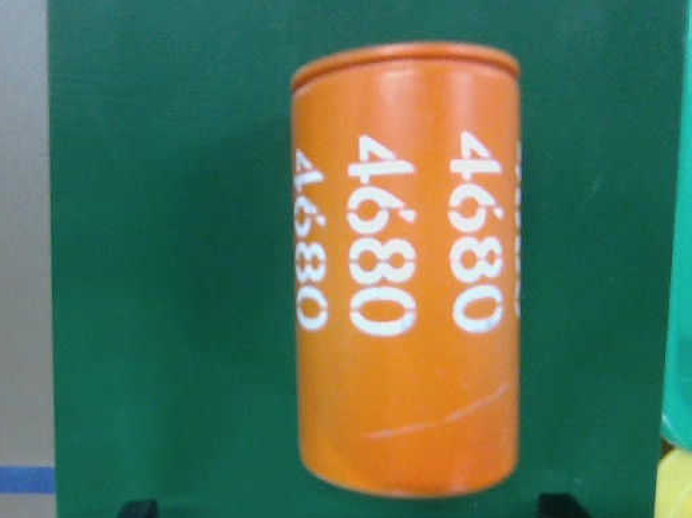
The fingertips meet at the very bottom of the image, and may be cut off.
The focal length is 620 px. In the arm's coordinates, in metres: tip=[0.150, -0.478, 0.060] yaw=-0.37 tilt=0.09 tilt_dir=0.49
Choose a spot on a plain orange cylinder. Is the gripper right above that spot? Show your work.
Plain orange cylinder: pixel (407, 184)
Going straight down, the gripper lands at: (344, 511)
Offset right in the picture ~ 0.006 m
Offset up in the picture ~ 0.078 m
Picture right, in the arm's axes = (cos(yaw), sin(yaw)) = (cos(-0.37), sin(-0.37)) = (0.932, -0.362)
Picture up, in the arm's axes = (-sin(yaw), cos(yaw)) = (0.362, 0.932)
Move = offset right * picture right + offset up * picture up = 0.006 * (0.932, -0.362) + 0.078 * (0.362, 0.932) = (0.034, 0.071) m
New position = tip + move = (0.150, -0.478) + (0.034, 0.071) = (0.184, -0.407) m
Length of the move = sqrt(0.034**2 + 0.071**2) = 0.079 m
Lined up (within 0.02 m)? 0.079 >= 0.02, so no
